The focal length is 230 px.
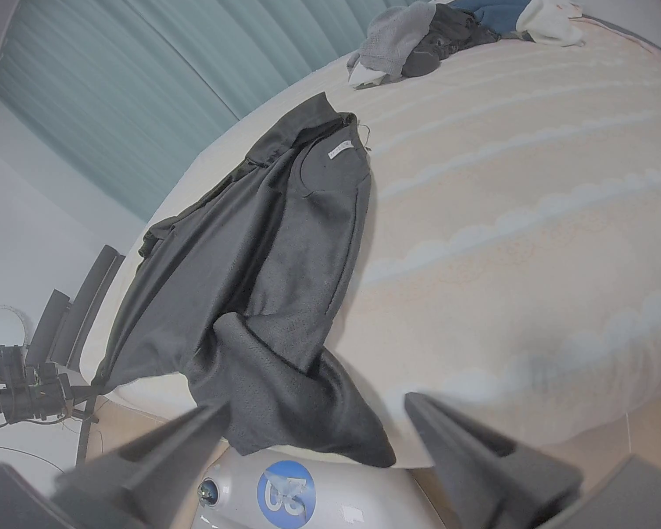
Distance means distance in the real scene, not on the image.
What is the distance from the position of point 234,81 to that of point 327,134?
1.503 m

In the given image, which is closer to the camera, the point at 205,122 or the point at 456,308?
the point at 456,308

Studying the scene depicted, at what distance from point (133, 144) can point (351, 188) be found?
224.2 centimetres

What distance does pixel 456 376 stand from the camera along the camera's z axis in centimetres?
8.7

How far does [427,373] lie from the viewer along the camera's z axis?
0.309 ft

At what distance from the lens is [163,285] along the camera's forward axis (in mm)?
303

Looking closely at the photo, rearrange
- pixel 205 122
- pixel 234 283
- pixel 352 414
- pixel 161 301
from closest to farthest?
pixel 352 414
pixel 234 283
pixel 161 301
pixel 205 122

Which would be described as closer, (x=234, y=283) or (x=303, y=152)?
(x=234, y=283)

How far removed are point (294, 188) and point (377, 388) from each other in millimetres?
217

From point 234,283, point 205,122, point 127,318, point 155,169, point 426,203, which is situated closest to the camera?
point 426,203

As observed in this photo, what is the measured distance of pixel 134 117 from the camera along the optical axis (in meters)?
1.207

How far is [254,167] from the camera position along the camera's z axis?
34.3 centimetres

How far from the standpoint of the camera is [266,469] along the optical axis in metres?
0.238

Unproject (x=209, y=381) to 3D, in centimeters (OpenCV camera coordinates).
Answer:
(-9.0, 8.7, 14.2)

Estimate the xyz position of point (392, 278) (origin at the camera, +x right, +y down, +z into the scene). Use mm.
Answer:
(37, 8, 133)

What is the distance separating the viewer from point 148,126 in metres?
1.301

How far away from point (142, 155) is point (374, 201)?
2.272m

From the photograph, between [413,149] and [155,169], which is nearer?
[413,149]

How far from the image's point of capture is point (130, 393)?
0.737ft

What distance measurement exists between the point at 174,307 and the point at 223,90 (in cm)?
166.5

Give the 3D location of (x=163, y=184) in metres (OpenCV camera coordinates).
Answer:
(-1.524, -0.780, 1.730)

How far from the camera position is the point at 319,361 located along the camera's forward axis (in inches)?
4.60

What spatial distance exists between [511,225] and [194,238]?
0.389m
